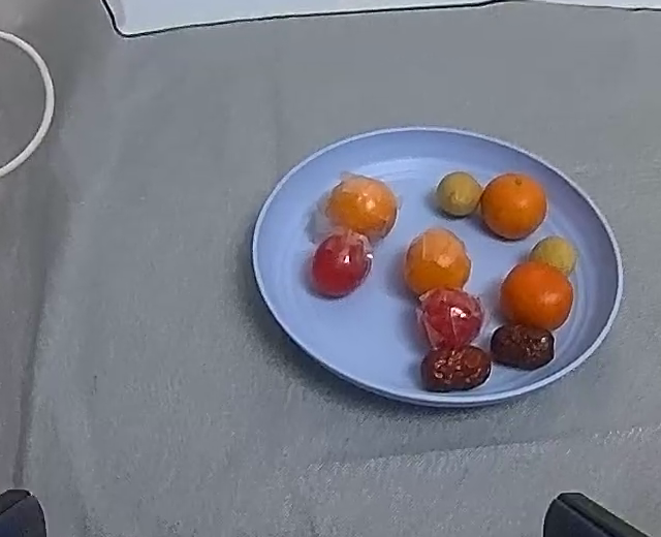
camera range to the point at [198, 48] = 59.7 centimeters
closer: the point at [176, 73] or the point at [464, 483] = the point at [464, 483]
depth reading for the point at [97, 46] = 55.7 centimeters
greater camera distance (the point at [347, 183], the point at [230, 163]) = the point at [230, 163]
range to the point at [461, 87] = 55.1 centimeters
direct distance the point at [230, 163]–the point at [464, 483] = 26.1 centimeters
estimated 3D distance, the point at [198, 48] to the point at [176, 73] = 4.0 centimeters
